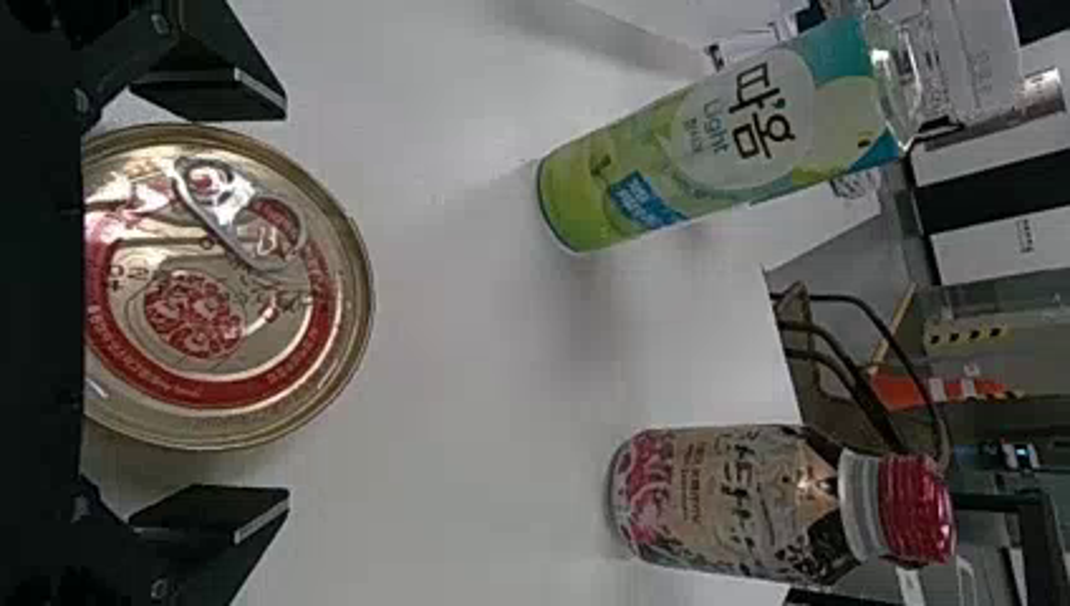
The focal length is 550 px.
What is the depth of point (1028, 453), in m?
5.607
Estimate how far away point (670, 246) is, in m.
0.367
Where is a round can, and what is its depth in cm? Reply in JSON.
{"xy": [233, 296], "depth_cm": 13.0}
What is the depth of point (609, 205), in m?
0.244
